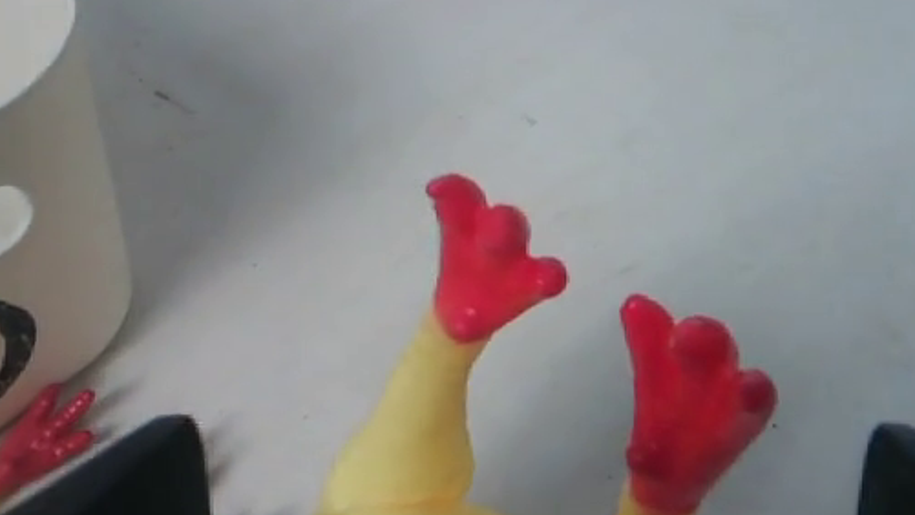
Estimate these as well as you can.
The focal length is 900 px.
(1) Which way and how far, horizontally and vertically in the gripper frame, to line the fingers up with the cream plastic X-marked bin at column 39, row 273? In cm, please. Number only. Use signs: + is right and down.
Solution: [-15.7, 3.8]
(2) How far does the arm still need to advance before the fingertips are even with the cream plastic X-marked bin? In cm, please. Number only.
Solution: 16.5
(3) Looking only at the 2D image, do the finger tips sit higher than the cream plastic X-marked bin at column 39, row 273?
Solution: no
